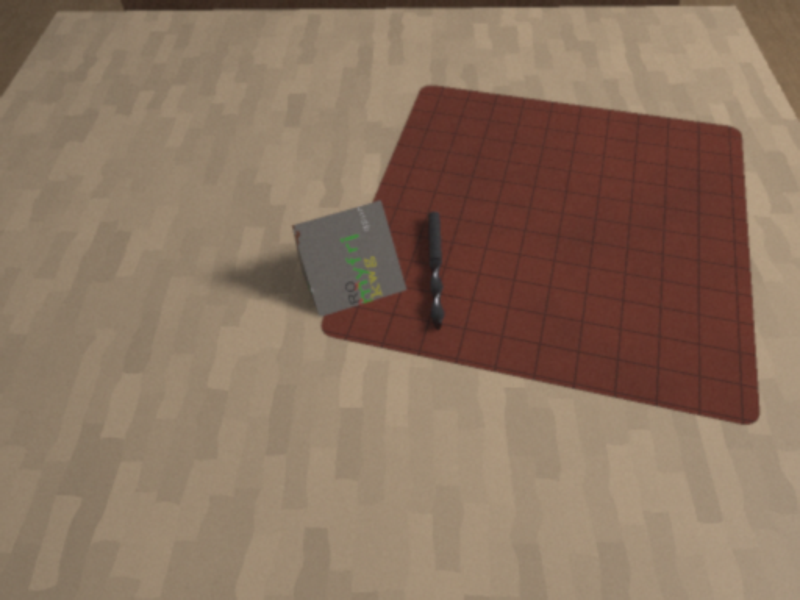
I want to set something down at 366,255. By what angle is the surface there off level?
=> 44°
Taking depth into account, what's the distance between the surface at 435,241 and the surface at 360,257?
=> 2.2 inches
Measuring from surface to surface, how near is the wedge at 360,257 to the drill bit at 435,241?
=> 0.6 inches
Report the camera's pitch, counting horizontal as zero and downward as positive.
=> 52°
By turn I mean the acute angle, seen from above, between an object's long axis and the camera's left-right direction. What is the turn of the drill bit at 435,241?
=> 90°
